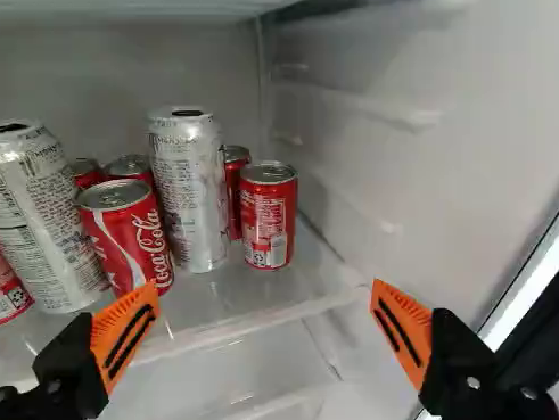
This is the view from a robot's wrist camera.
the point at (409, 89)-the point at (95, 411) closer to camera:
The point at (95, 411)
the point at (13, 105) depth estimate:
0.311m
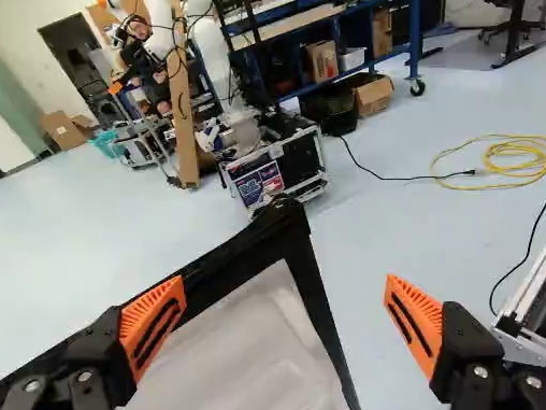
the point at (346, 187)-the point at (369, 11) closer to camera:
The point at (346, 187)
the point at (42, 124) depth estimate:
5.118m
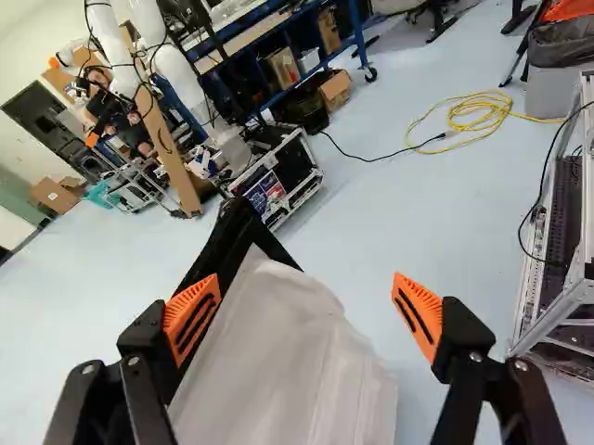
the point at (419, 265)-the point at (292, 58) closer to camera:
The point at (419, 265)
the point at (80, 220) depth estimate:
3.655m
